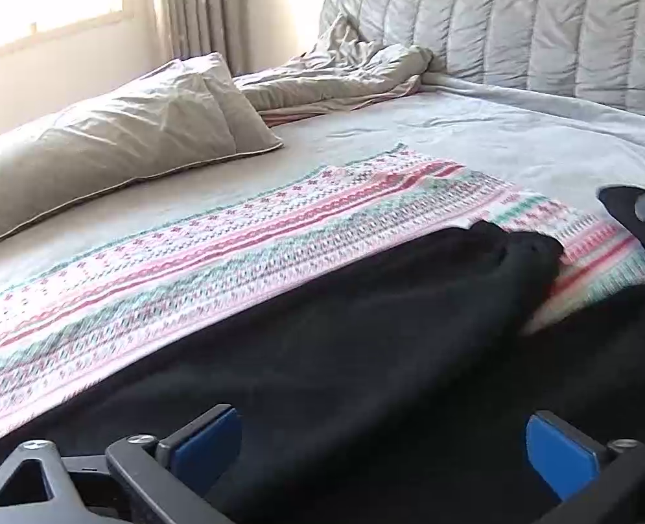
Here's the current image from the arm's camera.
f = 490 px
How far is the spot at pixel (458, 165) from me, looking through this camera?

I'd estimate 654 millimetres.

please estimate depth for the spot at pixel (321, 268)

456 millimetres.

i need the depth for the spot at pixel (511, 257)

Estimated at 418 millimetres.

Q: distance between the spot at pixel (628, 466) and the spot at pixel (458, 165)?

I get 621 millimetres.

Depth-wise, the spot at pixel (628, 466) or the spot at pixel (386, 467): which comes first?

The spot at pixel (628, 466) is the nearer one.

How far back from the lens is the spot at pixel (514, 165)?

About 638 millimetres from the camera.

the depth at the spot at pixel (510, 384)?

Somewhere near 295 millimetres.

